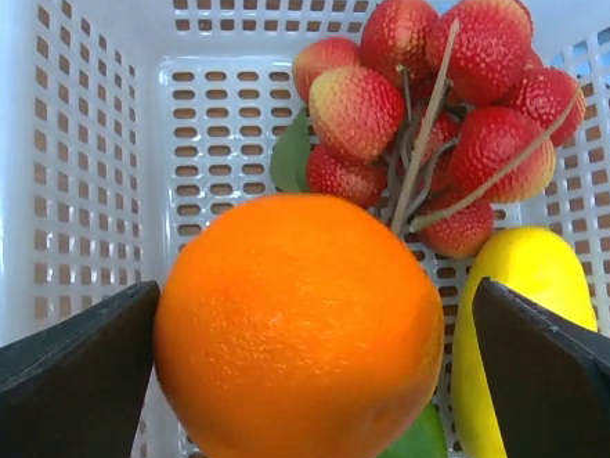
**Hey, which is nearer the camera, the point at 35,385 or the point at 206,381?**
It's the point at 35,385.

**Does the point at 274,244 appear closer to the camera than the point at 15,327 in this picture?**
Yep

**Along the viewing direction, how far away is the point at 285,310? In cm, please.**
I'd say 11.4 cm.

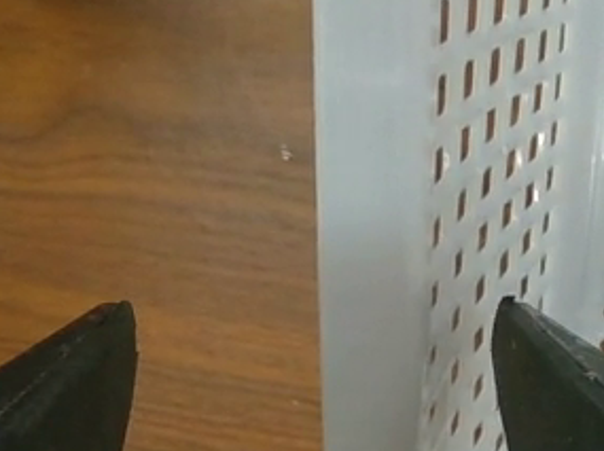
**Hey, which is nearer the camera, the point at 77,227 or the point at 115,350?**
It's the point at 115,350.

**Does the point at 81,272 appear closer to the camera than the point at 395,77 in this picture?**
Nope

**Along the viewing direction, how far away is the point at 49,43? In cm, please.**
I'd say 23.0 cm.

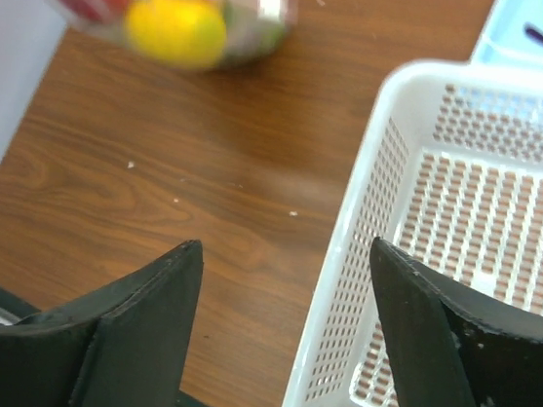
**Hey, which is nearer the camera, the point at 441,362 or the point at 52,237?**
It's the point at 441,362.

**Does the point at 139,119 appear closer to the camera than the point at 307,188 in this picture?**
Nope

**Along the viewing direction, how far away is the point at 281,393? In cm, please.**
I'd say 39.4 cm.

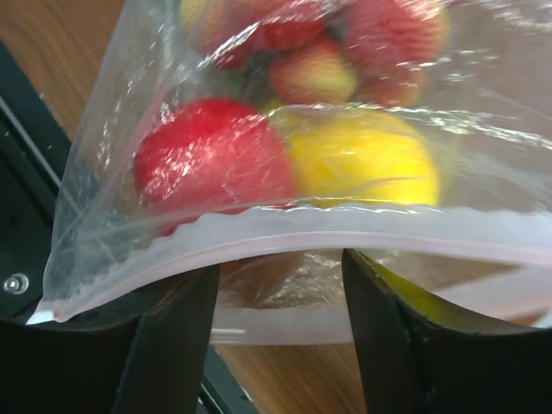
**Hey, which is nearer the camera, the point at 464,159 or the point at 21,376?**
It's the point at 21,376.

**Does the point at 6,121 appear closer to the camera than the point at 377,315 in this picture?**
Nope

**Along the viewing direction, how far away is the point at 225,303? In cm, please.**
I'd say 21.3 cm.

